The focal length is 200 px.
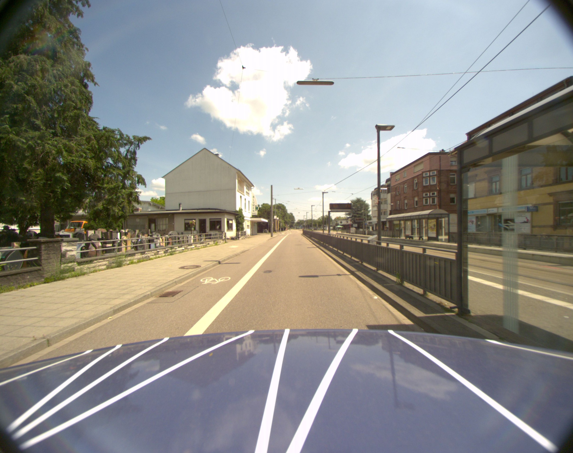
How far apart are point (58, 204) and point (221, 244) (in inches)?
403

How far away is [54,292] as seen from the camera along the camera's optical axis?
5.08 m

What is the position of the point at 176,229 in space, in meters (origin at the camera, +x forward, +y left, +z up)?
(27.27, 15.13, -0.10)

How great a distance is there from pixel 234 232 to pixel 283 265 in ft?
67.2

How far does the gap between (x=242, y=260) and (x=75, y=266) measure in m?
6.27

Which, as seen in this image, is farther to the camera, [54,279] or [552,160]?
[54,279]

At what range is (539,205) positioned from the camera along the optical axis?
19271 millimetres

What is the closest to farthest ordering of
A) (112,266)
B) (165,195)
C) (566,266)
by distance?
(112,266)
(566,266)
(165,195)

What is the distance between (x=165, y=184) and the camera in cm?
3278

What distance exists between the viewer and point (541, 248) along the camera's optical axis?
36.7ft

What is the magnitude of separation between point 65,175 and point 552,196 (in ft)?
116

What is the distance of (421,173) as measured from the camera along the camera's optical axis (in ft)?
122

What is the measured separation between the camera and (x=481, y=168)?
2.66 metres

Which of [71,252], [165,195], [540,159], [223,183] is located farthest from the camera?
[165,195]

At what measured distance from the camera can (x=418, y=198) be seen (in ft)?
126

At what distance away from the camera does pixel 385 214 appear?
52080mm

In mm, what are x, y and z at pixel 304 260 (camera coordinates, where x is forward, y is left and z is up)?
(10293, -853, -1618)

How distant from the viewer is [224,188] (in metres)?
30.4

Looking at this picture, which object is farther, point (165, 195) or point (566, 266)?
point (165, 195)

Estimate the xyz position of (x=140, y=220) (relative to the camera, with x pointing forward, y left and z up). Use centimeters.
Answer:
(2769, 2031, 115)

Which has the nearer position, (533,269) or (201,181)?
(533,269)

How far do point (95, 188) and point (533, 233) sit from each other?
35.4 m

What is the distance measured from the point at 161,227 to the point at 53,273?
2385cm
